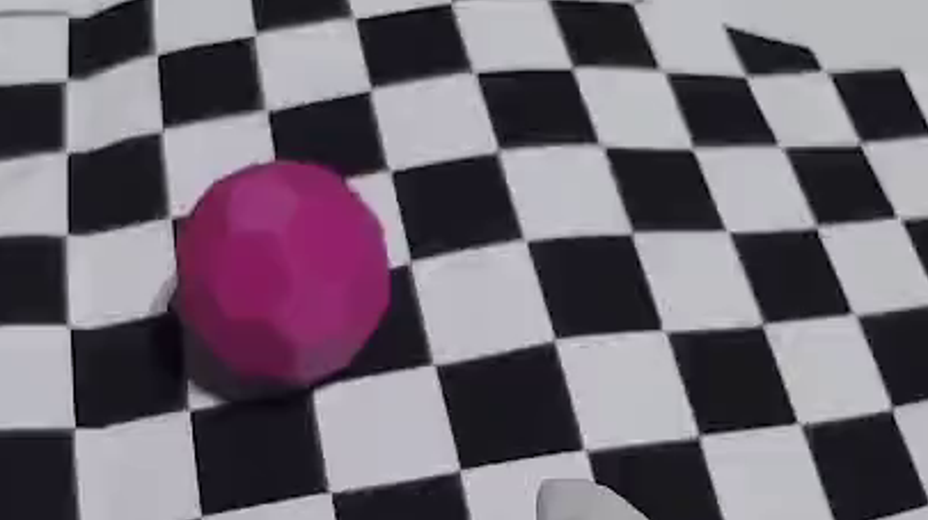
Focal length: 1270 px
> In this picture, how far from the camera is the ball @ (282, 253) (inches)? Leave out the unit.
7.0
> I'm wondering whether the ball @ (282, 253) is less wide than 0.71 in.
no
